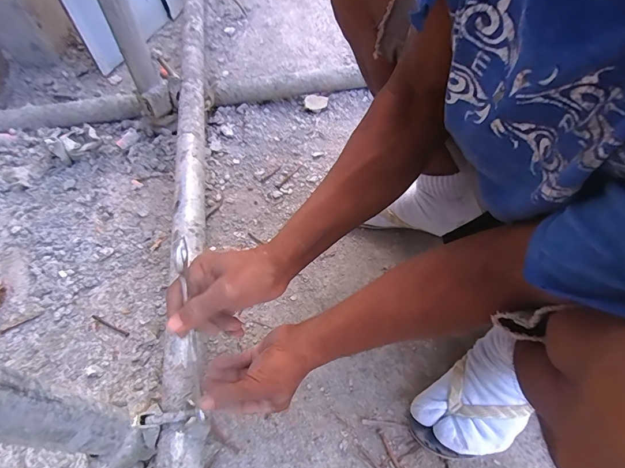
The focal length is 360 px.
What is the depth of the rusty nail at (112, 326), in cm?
56.1
